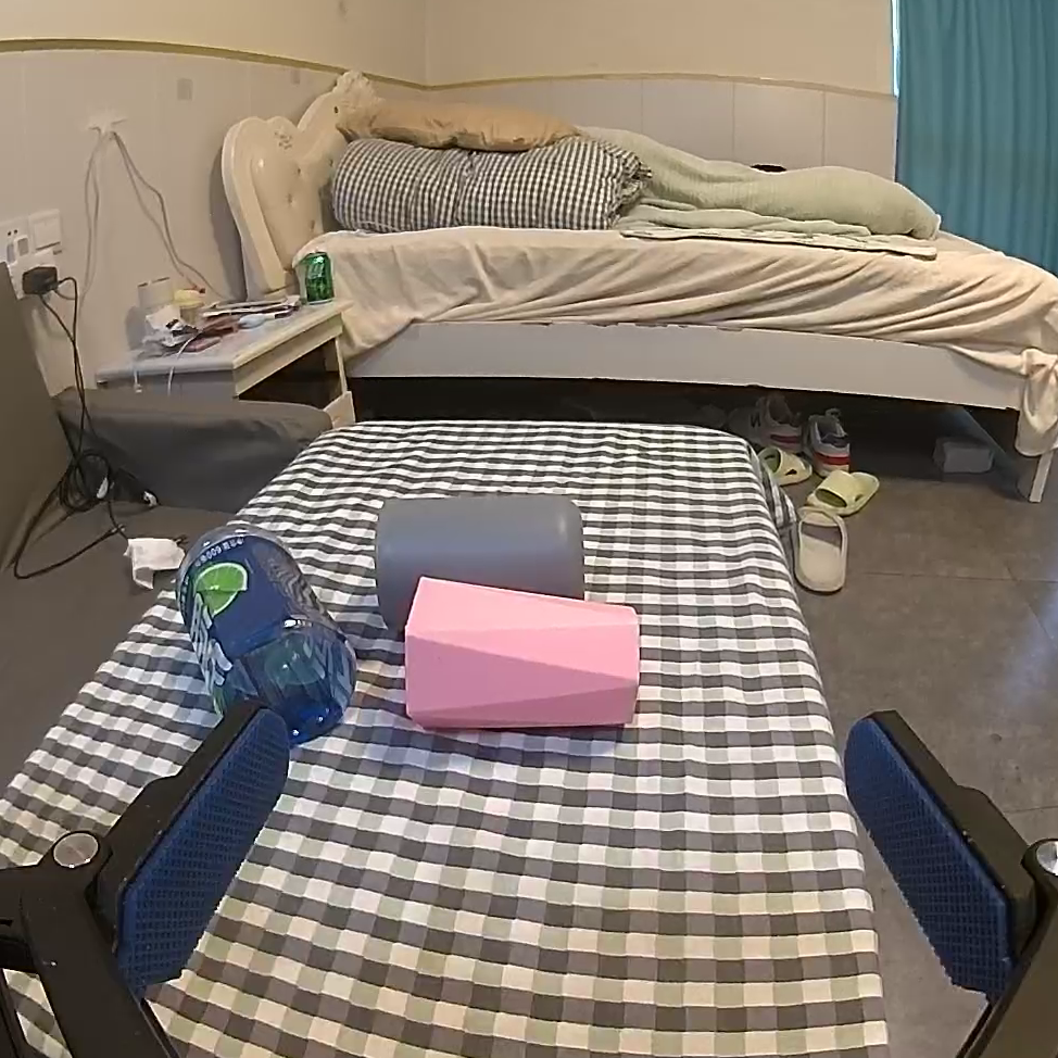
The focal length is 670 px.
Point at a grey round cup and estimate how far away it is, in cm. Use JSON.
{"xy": [479, 552], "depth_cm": 31.9}
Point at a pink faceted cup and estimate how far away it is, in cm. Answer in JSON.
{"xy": [523, 667], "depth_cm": 26.5}
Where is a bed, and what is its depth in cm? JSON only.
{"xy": [679, 296], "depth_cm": 144.6}
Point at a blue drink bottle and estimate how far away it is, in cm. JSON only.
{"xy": [267, 643], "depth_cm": 25.5}
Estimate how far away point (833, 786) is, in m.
0.253
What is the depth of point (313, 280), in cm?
138.8
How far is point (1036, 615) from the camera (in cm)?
109.7
